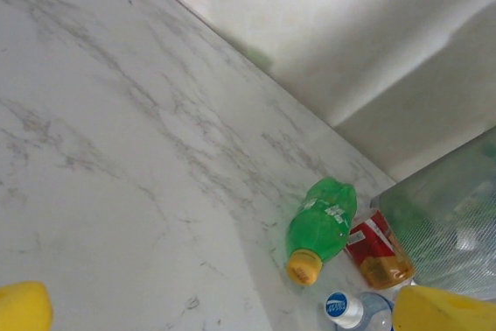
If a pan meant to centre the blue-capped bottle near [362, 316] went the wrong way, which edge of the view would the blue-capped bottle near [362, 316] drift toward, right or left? Right.
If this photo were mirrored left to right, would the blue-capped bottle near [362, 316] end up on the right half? No.
